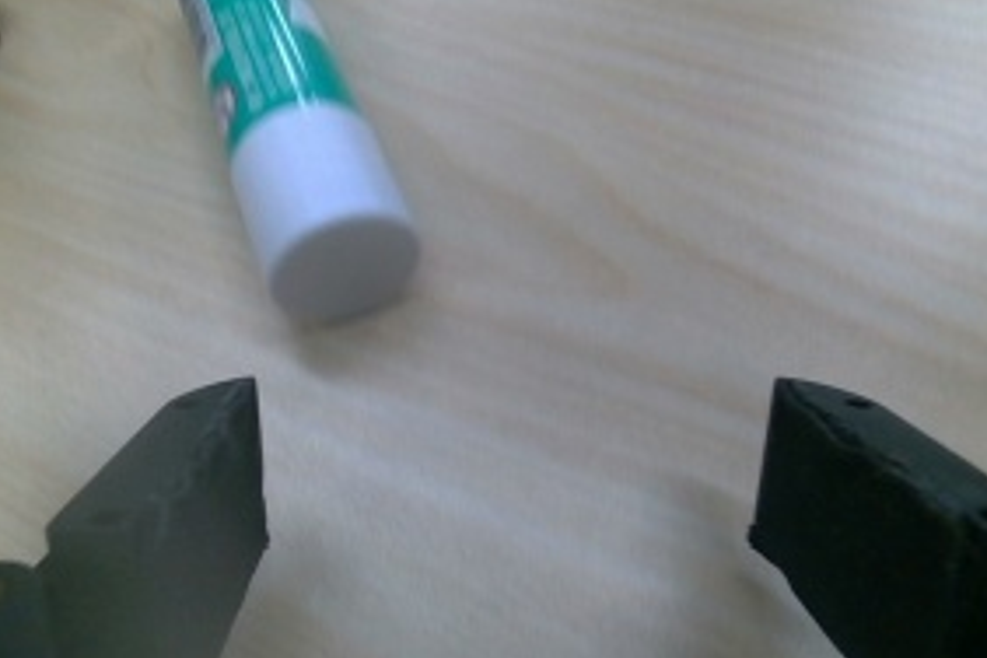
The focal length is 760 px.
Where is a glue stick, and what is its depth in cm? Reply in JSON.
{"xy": [327, 215], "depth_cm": 11.4}
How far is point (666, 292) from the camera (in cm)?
13.7
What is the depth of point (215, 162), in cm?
15.4
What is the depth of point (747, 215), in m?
0.145
